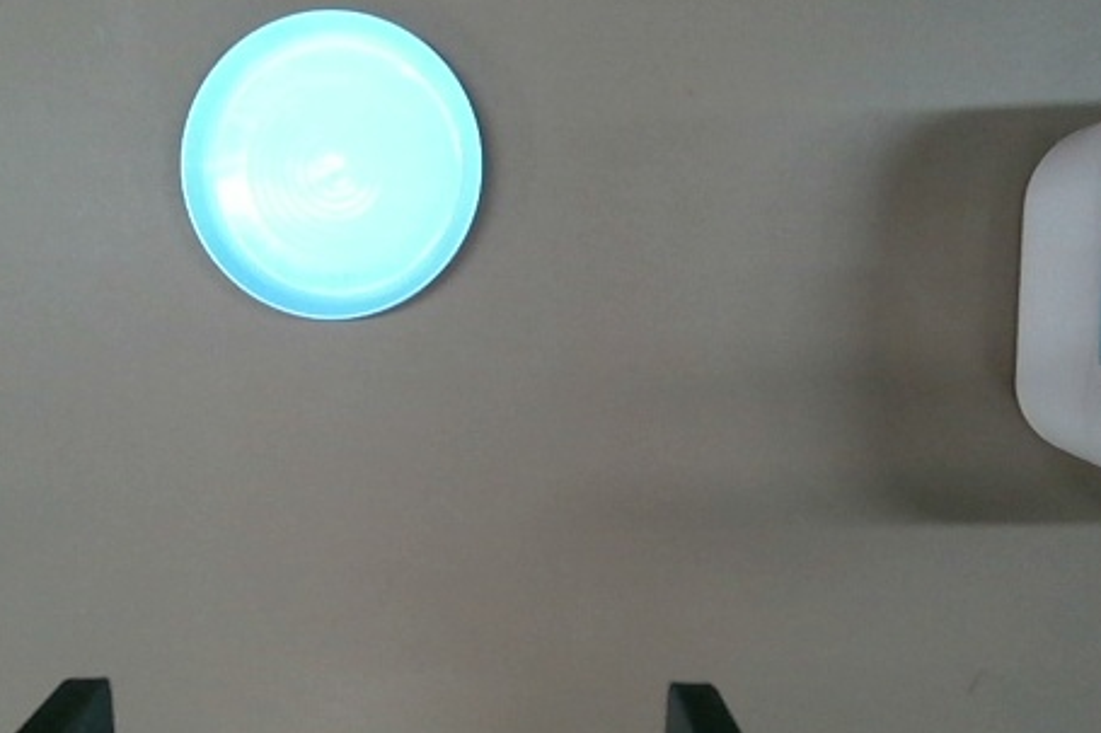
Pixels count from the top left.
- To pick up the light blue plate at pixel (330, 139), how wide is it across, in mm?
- Approximately 183 millimetres.
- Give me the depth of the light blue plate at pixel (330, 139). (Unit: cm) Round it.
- Approximately 58 centimetres.
